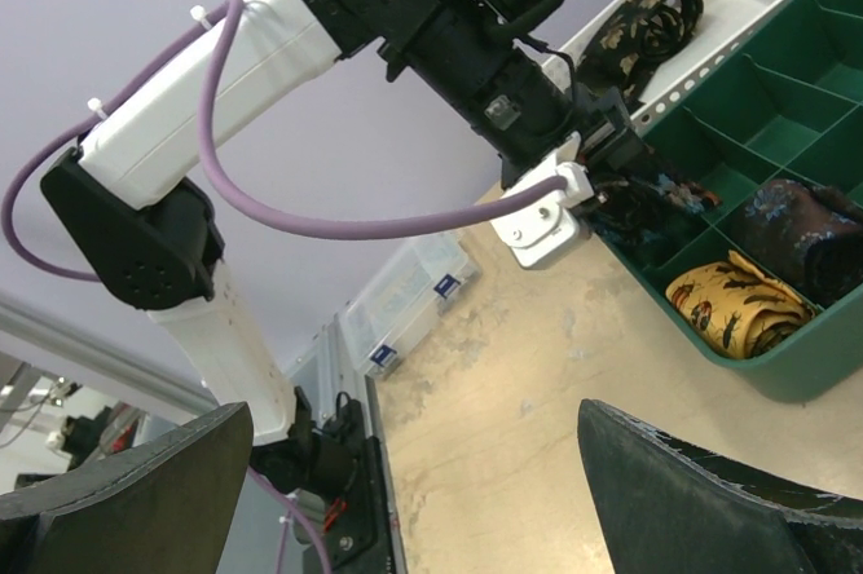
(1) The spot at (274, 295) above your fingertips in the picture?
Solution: Yes.
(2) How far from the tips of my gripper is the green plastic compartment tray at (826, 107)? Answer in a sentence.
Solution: The Euclidean distance from the gripper fingertips to the green plastic compartment tray at (826, 107) is 17.2 in.
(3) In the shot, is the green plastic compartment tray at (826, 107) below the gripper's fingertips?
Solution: No.
